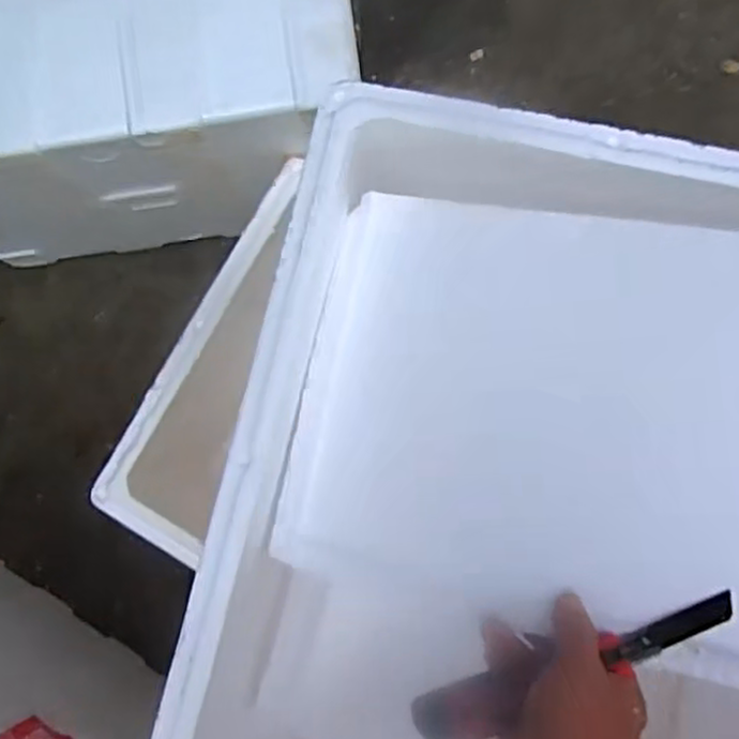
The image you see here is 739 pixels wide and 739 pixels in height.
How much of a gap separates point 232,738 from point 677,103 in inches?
42.12

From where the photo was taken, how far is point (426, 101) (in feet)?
1.882

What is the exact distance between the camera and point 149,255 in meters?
1.145

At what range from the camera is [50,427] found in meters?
1.114

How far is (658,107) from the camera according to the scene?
1214 mm

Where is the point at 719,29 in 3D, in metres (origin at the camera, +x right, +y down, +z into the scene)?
(0.530, -0.518, 1.174)

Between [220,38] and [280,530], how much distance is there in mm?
484

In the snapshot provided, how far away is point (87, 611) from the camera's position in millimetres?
1135

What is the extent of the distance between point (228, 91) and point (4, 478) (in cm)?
69.6

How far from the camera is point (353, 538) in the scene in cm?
74.4

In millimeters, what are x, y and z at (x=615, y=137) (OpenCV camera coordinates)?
(178, -170, 565)

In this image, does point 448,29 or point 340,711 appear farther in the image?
point 448,29

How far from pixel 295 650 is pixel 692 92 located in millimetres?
997

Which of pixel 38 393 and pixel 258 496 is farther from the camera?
pixel 38 393

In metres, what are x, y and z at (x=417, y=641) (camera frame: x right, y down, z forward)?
(0.044, 0.257, 0.759)

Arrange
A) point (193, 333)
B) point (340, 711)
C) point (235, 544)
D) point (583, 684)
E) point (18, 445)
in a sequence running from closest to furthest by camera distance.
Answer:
point (583, 684) → point (235, 544) → point (340, 711) → point (193, 333) → point (18, 445)

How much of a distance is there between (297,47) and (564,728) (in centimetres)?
62.2

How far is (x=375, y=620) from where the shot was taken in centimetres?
76.0

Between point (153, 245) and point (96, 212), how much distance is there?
12.3 centimetres

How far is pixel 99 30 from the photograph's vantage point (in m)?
0.761

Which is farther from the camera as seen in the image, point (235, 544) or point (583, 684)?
point (235, 544)

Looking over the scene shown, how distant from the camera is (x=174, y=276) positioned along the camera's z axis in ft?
3.729

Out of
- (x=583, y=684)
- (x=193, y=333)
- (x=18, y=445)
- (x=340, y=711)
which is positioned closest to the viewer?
(x=583, y=684)
